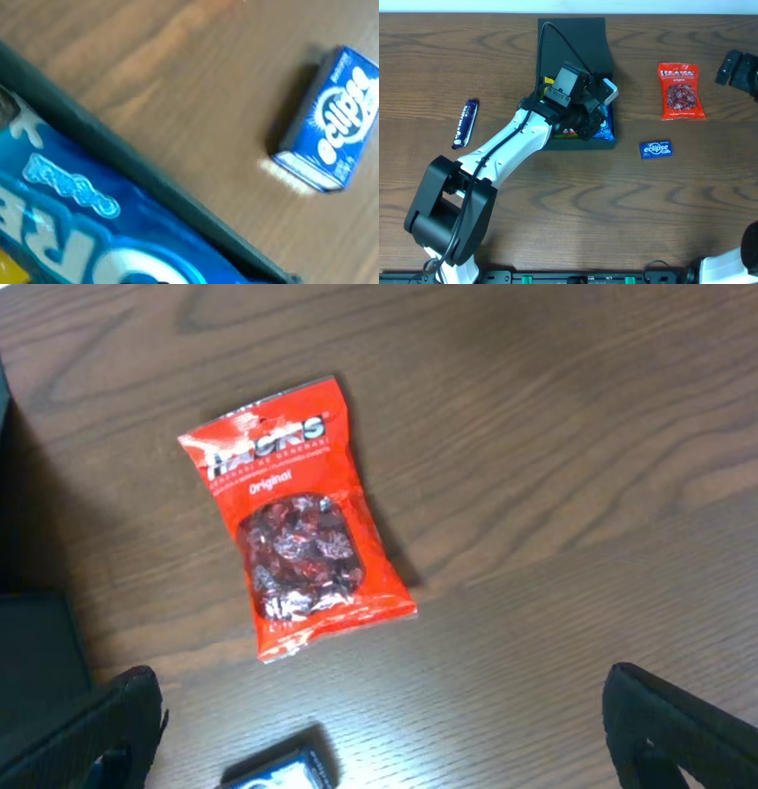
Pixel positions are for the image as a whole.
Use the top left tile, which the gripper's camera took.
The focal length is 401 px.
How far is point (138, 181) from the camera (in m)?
0.13
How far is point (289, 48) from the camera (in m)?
0.24
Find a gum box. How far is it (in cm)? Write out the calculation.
Position in the image: (334, 118)
Edge pixels: (303, 184), (368, 59)
Size in the image = sqrt((368 - 303)^2 + (184 - 59)^2) = 141 px
Actual size: about 8.2 cm
Depth = focal length * actual size / size in the image = 401 * 8.2 / 141 = 23.3 cm
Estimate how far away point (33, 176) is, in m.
0.12
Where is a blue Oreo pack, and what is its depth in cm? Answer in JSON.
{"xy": [53, 206], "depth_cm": 12.2}
